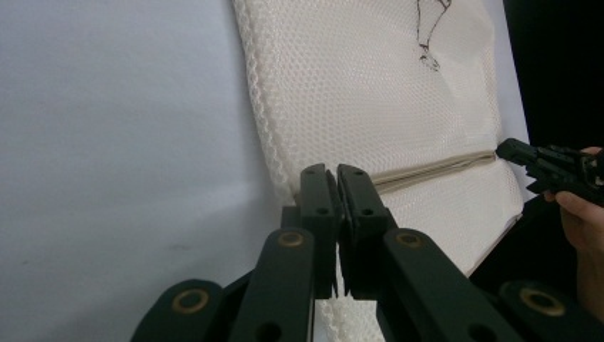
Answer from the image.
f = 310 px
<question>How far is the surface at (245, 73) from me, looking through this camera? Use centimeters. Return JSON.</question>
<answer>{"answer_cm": 14.5}</answer>
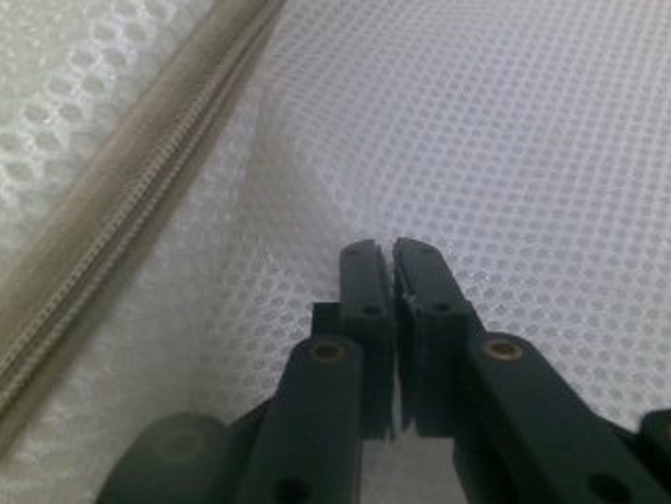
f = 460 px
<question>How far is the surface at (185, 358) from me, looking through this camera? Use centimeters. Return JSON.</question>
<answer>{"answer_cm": 10.4}</answer>
